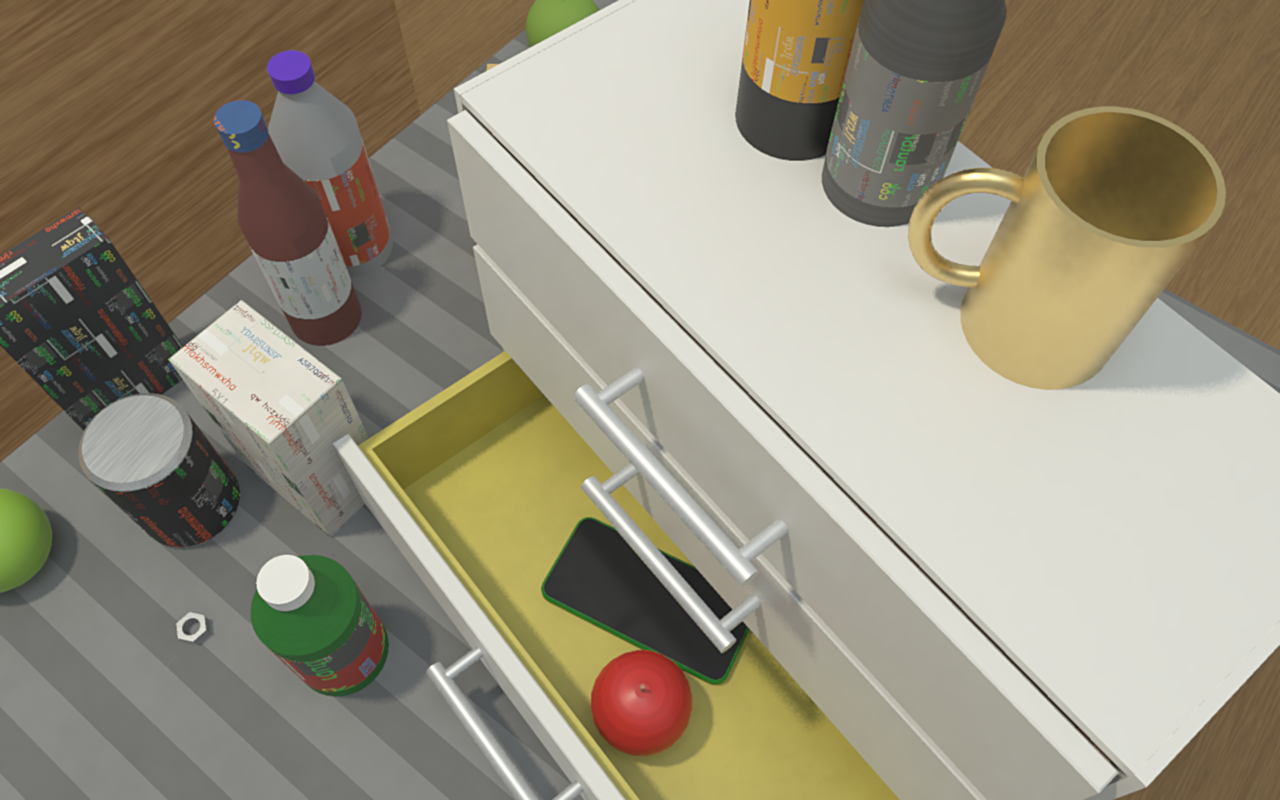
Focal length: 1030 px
the can at (160, 470) depth ... 68.2 centimetres
the phone at (638, 600) depth from viewpoint ... 73.9 centimetres
the spot at (236, 246) distance from viewpoint ... 140.5 centimetres
distance from camera to the nut at (188, 623) ... 73.9 centimetres
the spot at (265, 483) depth estimate ... 79.8 centimetres
the spot at (143, 88) ↔ the phone at (638, 600) distance ... 84.1 centimetres
the bottle at (329, 161) distance from lens ... 77.6 centimetres
